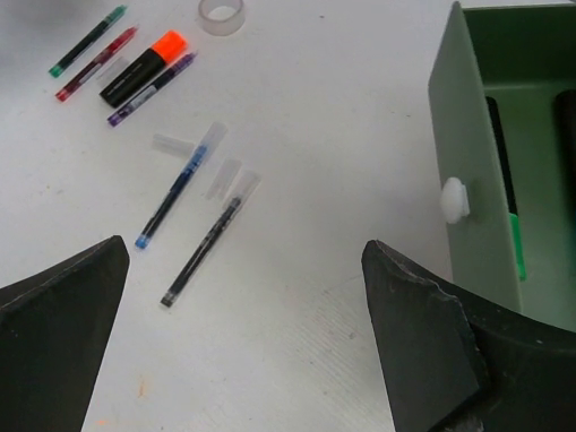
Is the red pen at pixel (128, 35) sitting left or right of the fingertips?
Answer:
left
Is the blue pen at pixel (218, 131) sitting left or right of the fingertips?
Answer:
left
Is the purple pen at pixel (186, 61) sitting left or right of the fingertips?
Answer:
left
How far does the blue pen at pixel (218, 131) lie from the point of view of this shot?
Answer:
~43.4 cm
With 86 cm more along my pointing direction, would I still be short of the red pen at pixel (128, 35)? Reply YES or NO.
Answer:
NO
